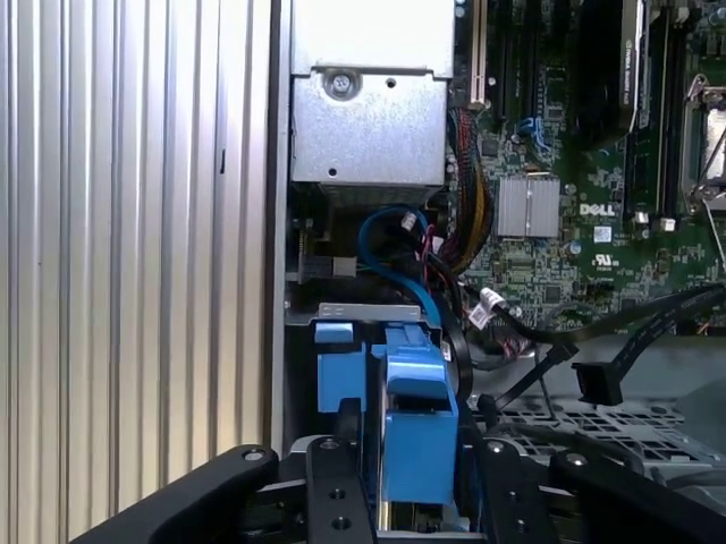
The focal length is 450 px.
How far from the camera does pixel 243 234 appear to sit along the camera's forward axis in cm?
34.7

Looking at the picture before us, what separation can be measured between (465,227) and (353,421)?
15.7 centimetres

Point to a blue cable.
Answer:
(364, 239)

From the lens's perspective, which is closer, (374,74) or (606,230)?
(374,74)

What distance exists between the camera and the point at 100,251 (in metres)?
0.342

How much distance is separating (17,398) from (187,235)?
186 millimetres

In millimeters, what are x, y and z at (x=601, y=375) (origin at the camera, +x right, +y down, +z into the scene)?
(80, 33, 150)

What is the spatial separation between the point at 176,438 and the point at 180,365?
5.8 cm

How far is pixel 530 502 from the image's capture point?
0.089 meters

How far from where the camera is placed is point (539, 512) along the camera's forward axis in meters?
0.085

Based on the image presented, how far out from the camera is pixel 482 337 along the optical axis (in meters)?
0.334

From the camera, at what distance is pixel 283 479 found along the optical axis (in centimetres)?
10.7

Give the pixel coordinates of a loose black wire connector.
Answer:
[598,383]

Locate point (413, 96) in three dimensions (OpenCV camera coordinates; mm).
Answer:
(20, -73, 181)

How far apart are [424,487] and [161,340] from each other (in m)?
0.288

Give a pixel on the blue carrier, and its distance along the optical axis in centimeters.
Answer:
(415, 415), 12.7 centimeters

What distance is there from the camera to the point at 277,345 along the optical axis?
0.182 metres

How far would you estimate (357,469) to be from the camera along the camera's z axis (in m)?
0.101

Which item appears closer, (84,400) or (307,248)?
(307,248)
